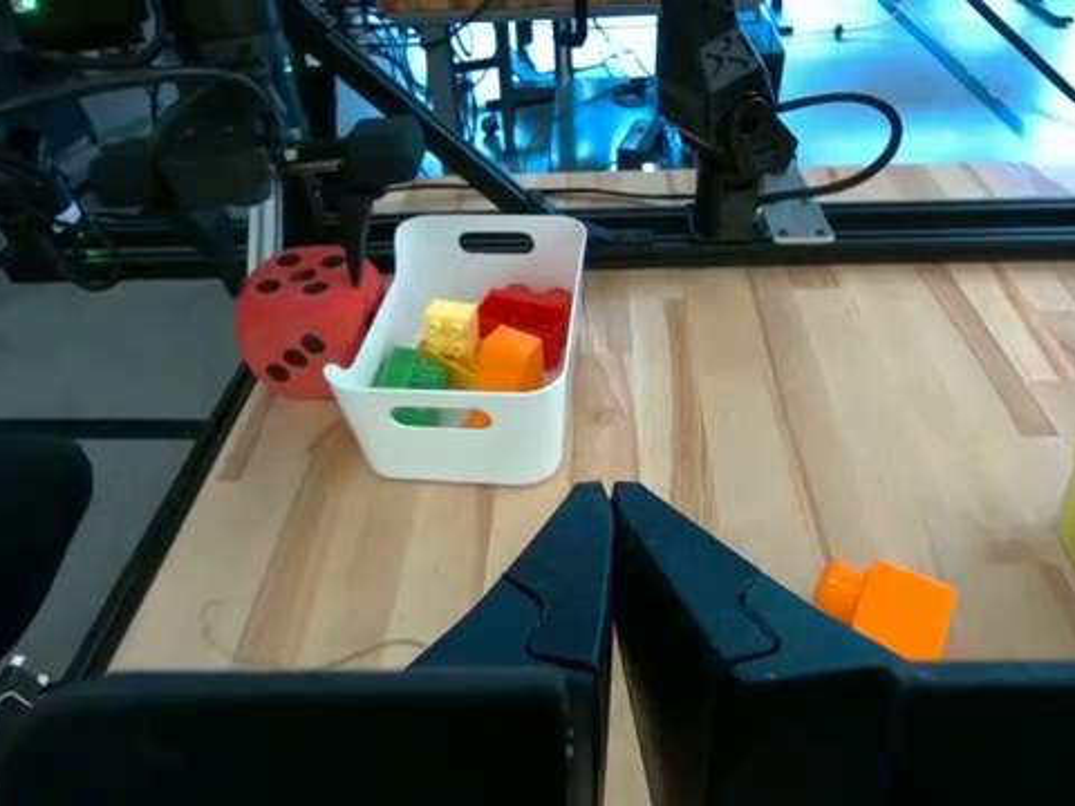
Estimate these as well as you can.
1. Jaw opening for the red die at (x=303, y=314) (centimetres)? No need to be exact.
9 centimetres
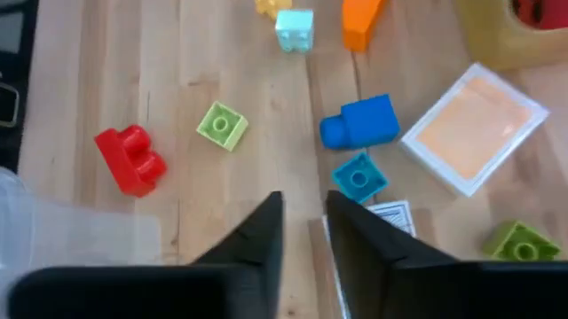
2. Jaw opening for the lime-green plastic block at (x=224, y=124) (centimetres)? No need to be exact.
4 centimetres
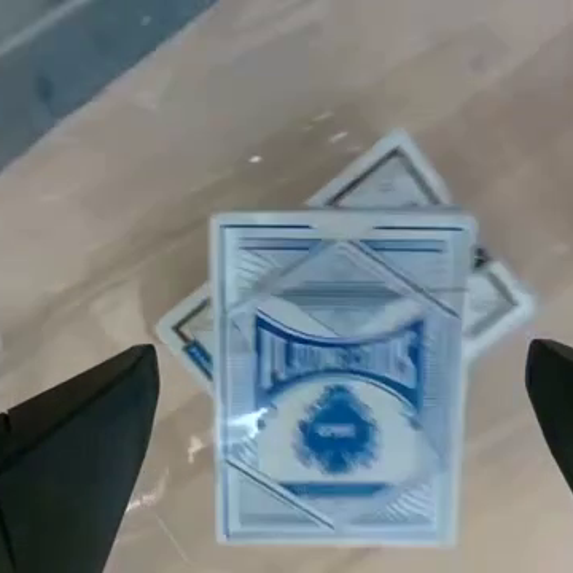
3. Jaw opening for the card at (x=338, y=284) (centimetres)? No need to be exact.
6 centimetres
